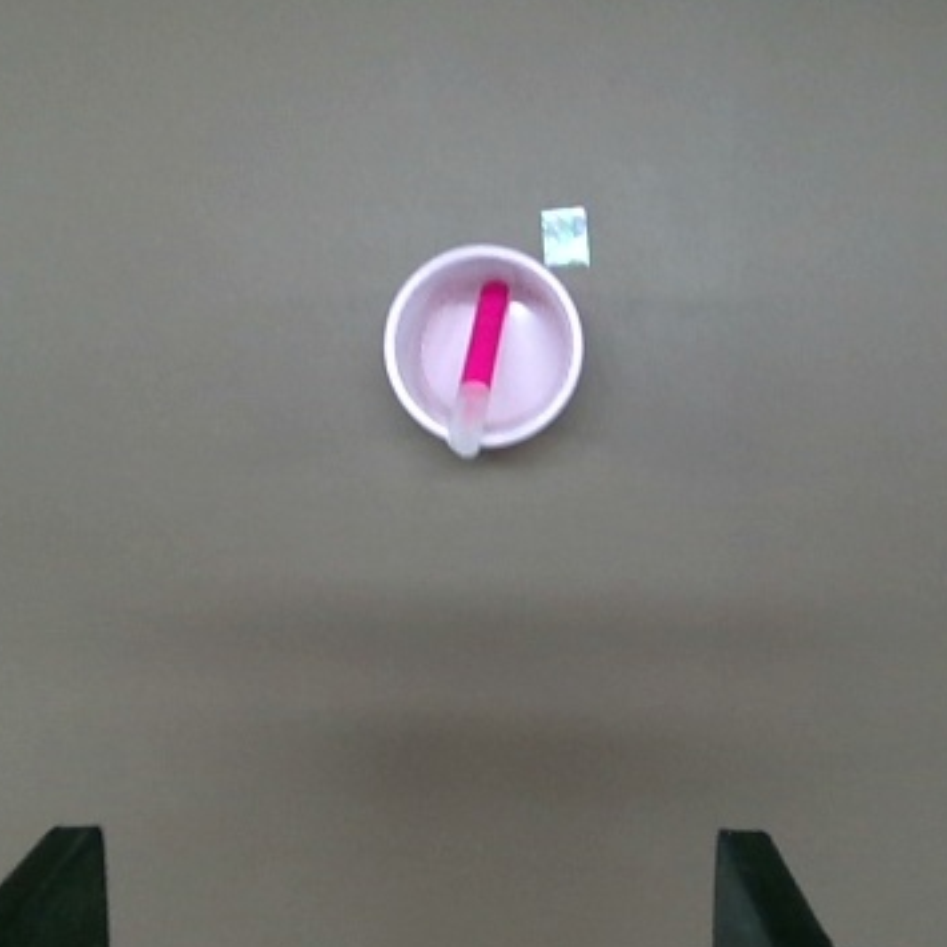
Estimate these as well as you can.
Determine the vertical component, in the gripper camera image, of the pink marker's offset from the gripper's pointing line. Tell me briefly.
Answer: Looks like 4.5 inches up.
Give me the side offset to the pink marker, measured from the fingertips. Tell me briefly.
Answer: Just about 0.6 inches to the right.
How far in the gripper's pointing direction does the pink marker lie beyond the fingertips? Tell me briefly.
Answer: The pink marker: 14.8 inches.
